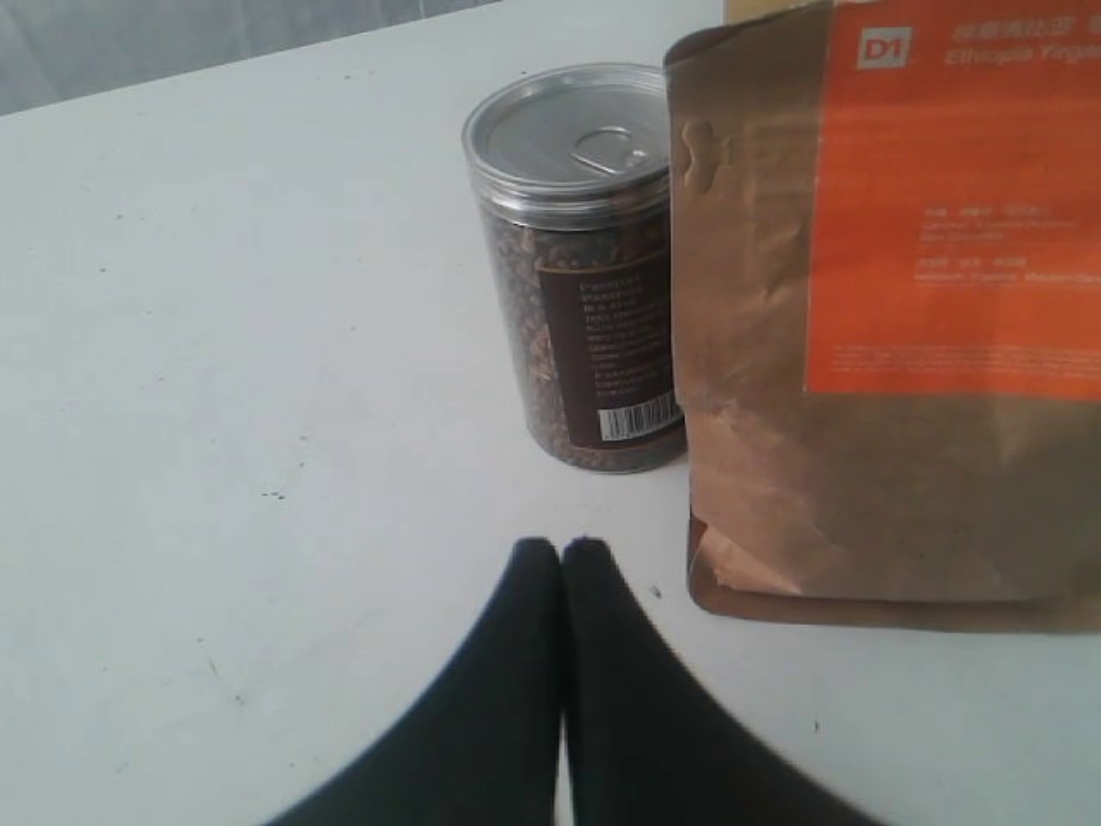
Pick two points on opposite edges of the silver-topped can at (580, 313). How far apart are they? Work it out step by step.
Actual size ≈ 13.8 cm
Edges: (557, 69), (596, 470)
Apparent size = √((596 − 557)² + (470 − 69)²) = 403 px
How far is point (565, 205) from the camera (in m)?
0.225
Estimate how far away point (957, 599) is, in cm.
24.1
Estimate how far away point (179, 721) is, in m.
0.262
